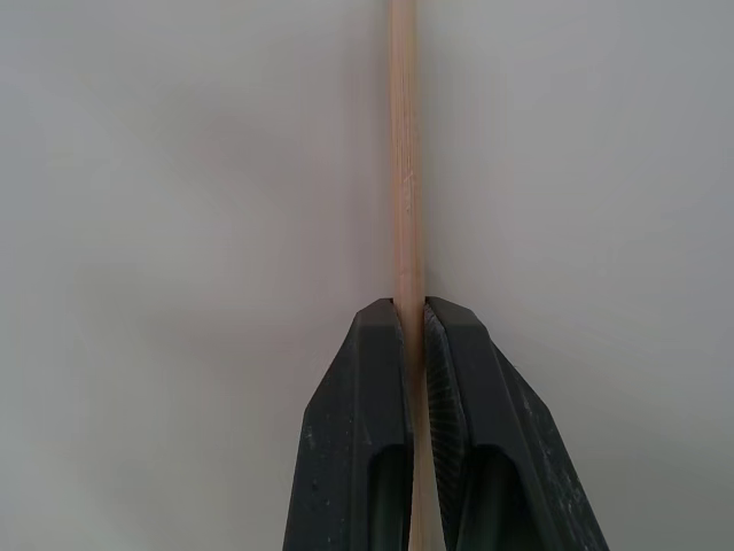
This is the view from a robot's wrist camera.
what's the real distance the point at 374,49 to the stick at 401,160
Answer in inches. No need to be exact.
Approximately 1 inch.
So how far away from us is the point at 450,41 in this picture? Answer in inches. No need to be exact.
Around 4 inches.
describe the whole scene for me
Two dark gripper fingers come in from the bottom of the view, closed around a slim tan rod that runs up to the top edge. Behind them is a plain pale grey surface with soft shadows, and no other objects are in sight.
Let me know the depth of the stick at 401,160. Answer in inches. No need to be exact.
4 inches from the camera.
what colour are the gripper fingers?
They're black.
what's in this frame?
A black two-fingered gripper is holding a thin, light wooden-looking rod against a plain pale grey background.
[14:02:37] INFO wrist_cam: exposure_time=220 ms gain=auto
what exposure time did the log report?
220 ms
